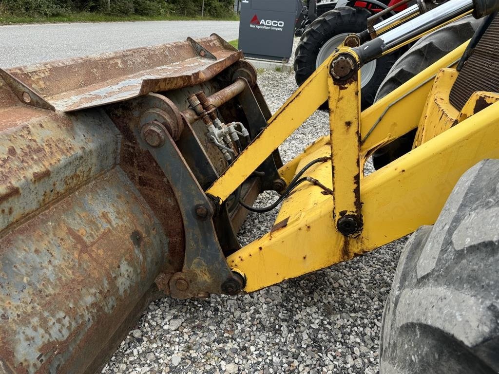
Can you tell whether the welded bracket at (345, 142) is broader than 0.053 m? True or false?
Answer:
True.
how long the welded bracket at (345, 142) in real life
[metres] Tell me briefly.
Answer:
Around 0.71 m, longest side.
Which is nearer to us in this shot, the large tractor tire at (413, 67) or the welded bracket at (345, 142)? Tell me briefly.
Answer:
the welded bracket
